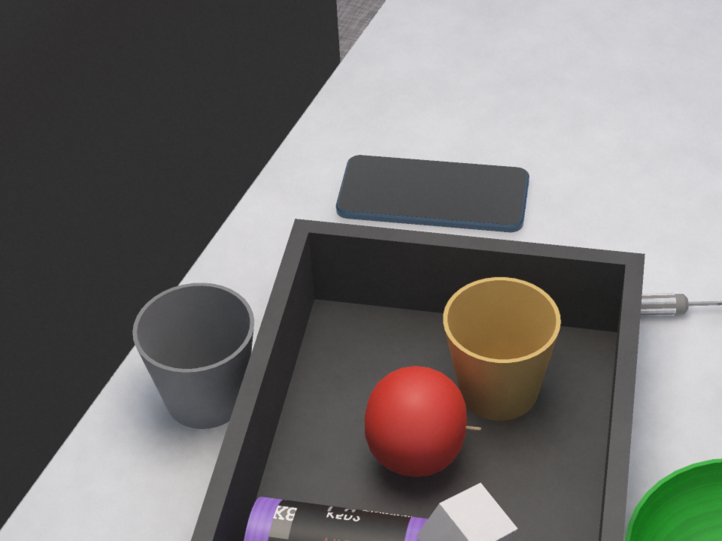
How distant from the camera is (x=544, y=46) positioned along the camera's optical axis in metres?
1.351

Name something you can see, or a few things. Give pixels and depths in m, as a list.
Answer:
- screwdriver (668, 304): 1.093 m
- cup (196, 342): 1.068 m

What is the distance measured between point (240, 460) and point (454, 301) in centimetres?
19.3

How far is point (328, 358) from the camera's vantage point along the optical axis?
1084 mm

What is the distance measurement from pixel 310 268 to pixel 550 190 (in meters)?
0.236

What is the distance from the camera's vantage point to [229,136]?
1787 mm

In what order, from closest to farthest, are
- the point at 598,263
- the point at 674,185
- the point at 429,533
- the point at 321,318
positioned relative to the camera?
the point at 429,533, the point at 598,263, the point at 321,318, the point at 674,185

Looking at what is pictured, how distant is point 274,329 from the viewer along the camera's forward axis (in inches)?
39.74

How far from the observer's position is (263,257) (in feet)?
3.832

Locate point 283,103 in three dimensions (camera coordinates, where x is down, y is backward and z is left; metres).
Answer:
(-0.222, -1.918, 0.102)

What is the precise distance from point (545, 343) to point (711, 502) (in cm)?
15.9

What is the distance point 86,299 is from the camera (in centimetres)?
156.1

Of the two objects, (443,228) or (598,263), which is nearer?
(598,263)

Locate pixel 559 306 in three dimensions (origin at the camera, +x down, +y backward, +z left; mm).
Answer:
(27, -1083, -148)

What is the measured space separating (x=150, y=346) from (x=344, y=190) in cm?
25.3

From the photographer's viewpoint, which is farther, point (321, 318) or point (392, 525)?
point (321, 318)

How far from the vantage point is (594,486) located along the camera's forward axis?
3.252ft

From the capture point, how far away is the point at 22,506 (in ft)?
3.291
